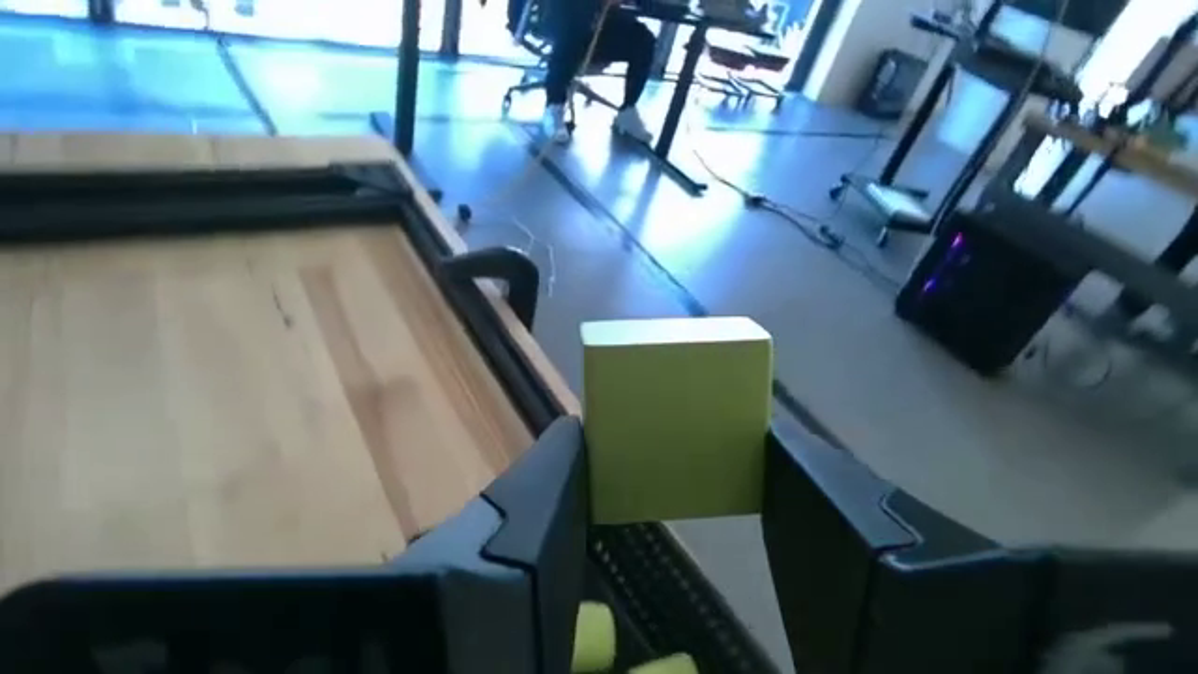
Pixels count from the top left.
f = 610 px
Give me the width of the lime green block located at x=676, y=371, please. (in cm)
around 3.1 cm
